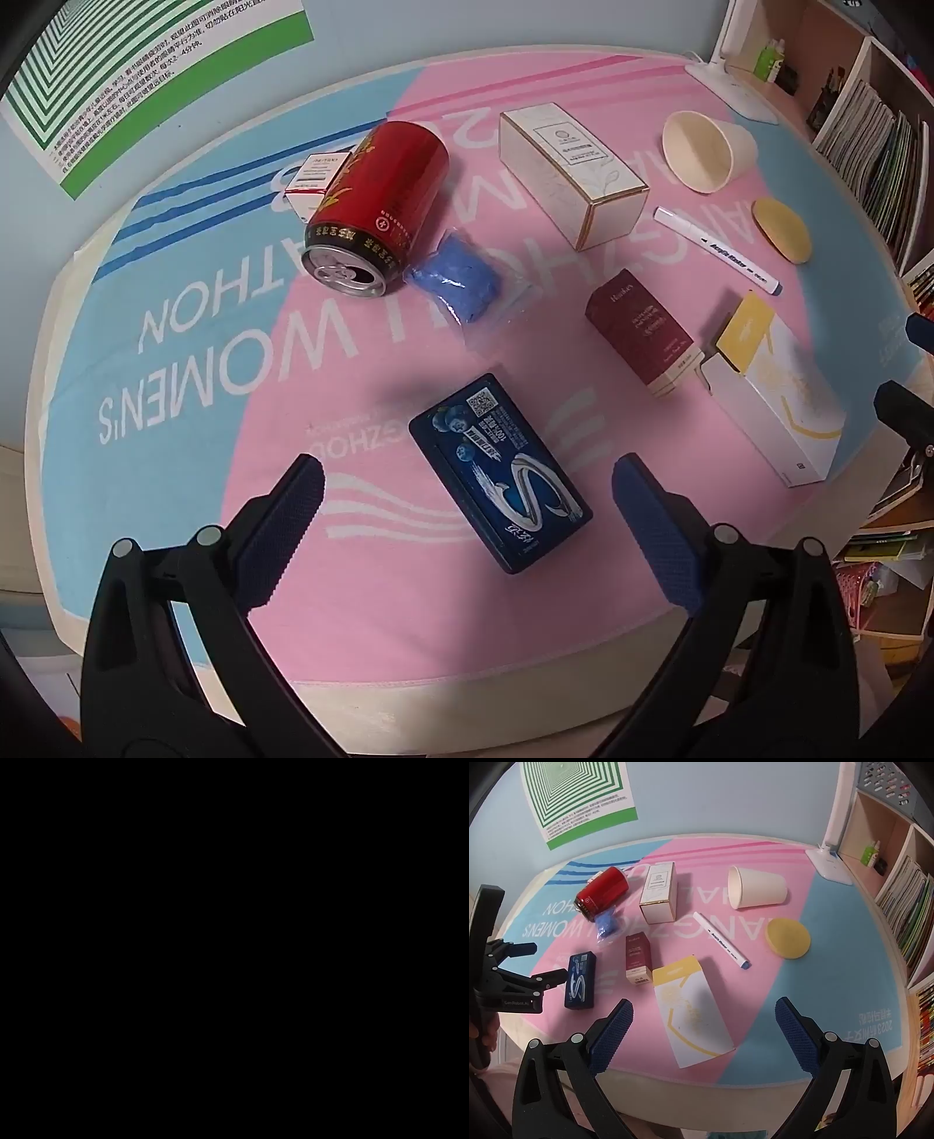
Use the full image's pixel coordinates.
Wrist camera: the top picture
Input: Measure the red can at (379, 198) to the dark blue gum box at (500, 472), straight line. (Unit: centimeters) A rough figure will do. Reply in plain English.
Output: Going straight from the red can at (379, 198) to the dark blue gum box at (500, 472) covers 15 cm.
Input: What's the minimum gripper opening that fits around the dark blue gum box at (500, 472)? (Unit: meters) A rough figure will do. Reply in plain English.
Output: Side to side, the width of the dark blue gum box at (500, 472) is about 0.05 m.
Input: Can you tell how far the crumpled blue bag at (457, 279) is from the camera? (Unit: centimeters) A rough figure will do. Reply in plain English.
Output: The crumpled blue bag at (457, 279) lies at roughly 19 cm from the camera.
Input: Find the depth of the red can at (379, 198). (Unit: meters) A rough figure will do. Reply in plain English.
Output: The red can at (379, 198) appears at a camera distance of 0.17 m.
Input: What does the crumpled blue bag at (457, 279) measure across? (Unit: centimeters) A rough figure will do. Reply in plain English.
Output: To fit around the crumpled blue bag at (457, 279), the fingers should spread 4 cm.
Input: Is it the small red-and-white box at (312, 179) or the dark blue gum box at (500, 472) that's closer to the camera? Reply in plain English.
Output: Comparing the small red-and-white box at (312, 179) and the dark blue gum box at (500, 472), the smaller distance from the camera belongs to the dark blue gum box.
